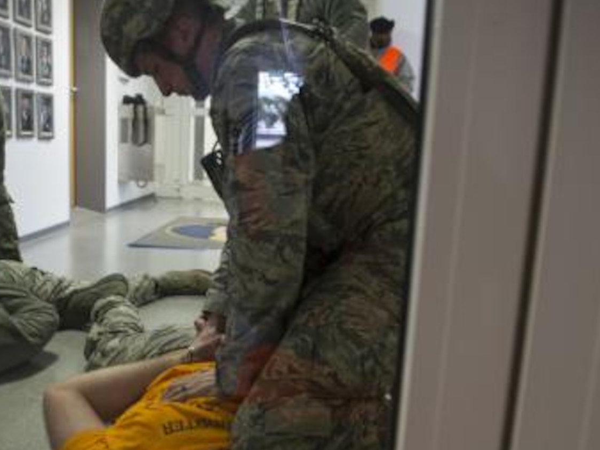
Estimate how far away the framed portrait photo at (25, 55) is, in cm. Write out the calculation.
Edge pixels: (23, 30), (24, 82)
Physical size ≈ 29.4 cm
Size in pixels = √((24 - 23)² + (82 - 30)²) = 52 px
Focal length ≈ 680 px
Distance from the camera = focal length · physical size / size in pixels = 680 · 29.4 / 52 = 384.5 cm
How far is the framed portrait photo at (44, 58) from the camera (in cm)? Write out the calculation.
Edge pixels: (44, 38), (44, 86)
Physical size ≈ 29.1 cm
Size in pixels = 86 - 38 = 48 px
Distance from the camera = focal length · physical size / size in pixels = 680 · 29.1 / 48 = 412.2 cm
